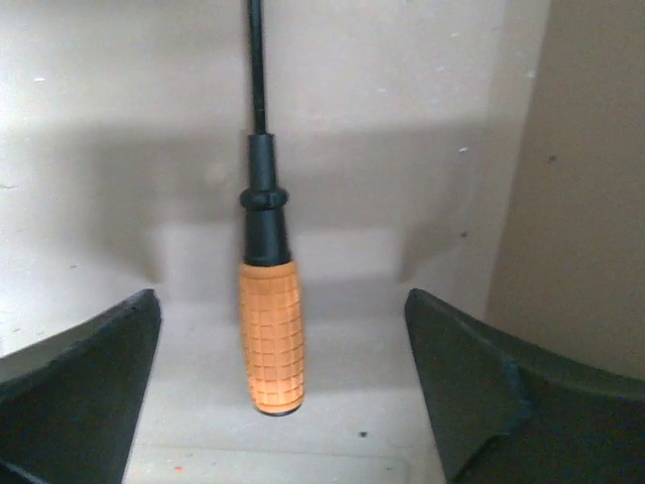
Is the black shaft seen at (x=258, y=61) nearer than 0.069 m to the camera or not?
no
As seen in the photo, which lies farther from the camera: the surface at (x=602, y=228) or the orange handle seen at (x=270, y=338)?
the orange handle seen at (x=270, y=338)
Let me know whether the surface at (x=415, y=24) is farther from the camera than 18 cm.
no
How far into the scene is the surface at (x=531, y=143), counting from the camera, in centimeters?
13.6 cm
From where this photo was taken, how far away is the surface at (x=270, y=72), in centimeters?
13.4 cm
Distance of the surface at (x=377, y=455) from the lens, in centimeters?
18.1 cm
